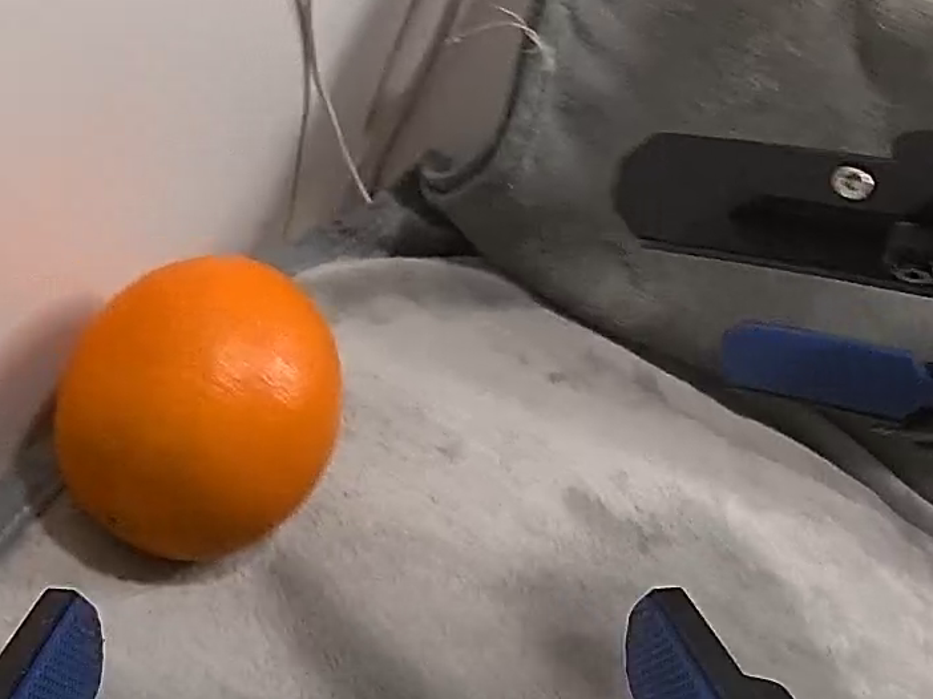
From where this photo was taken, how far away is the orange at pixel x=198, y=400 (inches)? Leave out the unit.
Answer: 6.4
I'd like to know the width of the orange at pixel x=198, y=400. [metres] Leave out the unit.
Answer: 0.060
